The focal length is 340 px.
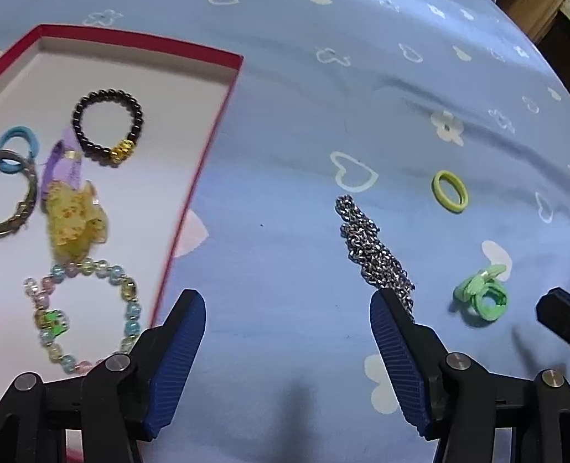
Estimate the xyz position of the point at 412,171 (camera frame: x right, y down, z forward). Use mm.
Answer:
(107, -50, 270)

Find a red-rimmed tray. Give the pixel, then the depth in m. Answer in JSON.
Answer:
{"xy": [194, 173], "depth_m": 0.214}

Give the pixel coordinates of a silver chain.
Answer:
(371,250)

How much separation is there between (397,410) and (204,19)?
1.244 feet

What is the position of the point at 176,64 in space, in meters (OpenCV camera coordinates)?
(-0.092, -0.139, 0.253)

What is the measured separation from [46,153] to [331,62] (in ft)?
0.895

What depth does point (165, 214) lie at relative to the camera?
0.195 metres

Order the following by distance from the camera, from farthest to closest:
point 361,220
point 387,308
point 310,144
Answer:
point 310,144 → point 361,220 → point 387,308

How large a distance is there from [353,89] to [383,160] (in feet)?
0.280

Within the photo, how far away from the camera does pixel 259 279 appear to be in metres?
0.192

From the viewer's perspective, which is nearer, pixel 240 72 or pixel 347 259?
pixel 347 259

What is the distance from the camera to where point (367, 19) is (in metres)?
0.389

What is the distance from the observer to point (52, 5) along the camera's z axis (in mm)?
264

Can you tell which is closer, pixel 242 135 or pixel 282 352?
pixel 282 352

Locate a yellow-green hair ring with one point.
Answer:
(450, 191)

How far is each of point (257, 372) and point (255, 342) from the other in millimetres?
16

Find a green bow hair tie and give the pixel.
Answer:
(482,297)

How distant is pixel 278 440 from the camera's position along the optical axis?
0.484ft

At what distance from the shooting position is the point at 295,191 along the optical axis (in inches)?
9.01

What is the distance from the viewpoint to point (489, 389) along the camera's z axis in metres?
0.064

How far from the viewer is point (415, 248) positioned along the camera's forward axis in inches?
9.03
